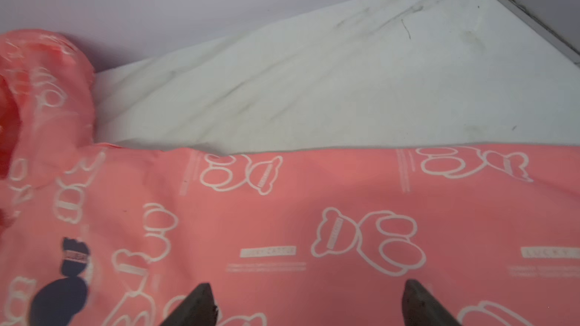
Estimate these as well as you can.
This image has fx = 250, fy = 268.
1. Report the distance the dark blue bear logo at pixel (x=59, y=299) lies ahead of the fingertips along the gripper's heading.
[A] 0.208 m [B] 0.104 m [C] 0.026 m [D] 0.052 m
[D] 0.052 m
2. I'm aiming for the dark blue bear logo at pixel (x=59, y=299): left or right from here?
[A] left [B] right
[A] left
